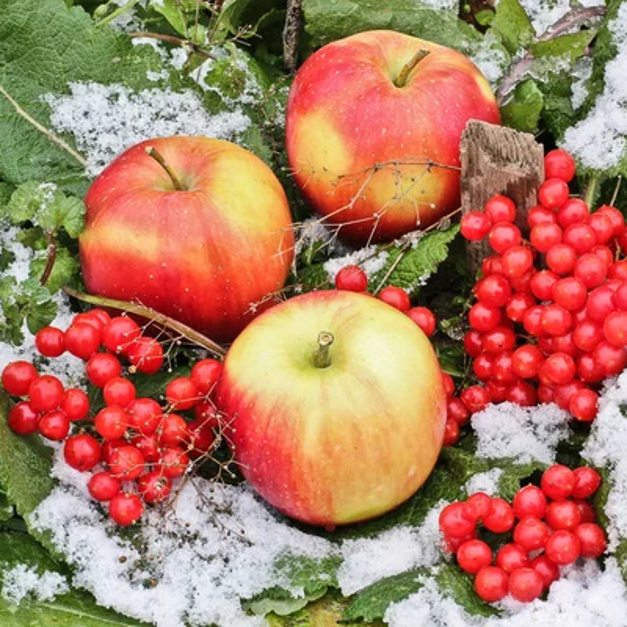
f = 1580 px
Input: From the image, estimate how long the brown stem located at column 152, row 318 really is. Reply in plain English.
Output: Best guess, 59 mm.
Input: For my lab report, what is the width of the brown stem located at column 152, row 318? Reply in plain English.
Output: My estimate is 3 mm.
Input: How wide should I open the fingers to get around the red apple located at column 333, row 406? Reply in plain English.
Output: I'd estimate 74 mm.
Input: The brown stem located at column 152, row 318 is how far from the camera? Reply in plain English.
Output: Depth: 536 mm.
